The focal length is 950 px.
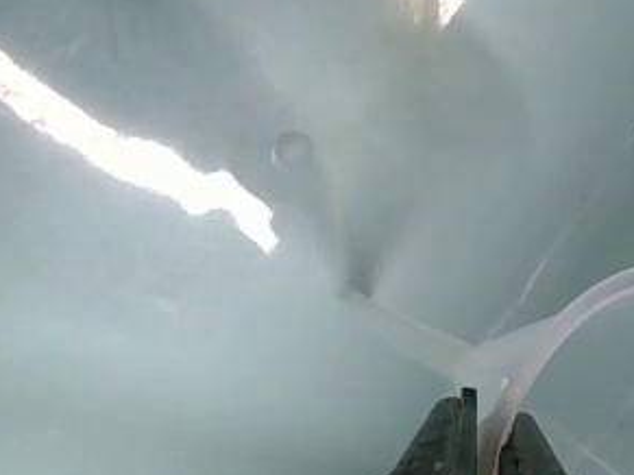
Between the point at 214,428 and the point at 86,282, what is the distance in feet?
0.179

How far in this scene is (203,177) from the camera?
0.672 feet

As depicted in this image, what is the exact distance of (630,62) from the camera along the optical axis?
0.213 metres

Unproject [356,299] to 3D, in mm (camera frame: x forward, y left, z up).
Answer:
(232, -10, -15)

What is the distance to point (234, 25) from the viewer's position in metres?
0.189

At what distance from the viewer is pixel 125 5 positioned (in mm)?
182

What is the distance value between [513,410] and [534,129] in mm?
103

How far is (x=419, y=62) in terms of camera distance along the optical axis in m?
0.202

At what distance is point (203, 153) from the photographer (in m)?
0.202

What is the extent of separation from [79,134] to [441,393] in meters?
0.118

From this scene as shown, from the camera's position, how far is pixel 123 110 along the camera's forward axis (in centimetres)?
19.3

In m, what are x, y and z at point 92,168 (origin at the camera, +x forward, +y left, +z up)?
(0.198, 0.043, 0.013)

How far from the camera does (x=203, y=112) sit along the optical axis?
0.197 meters

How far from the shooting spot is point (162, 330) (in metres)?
0.224

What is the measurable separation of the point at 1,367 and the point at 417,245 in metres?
0.095

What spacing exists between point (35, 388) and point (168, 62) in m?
0.083

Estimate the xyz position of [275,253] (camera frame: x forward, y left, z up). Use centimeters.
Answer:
(22.0, 0.8, -0.4)
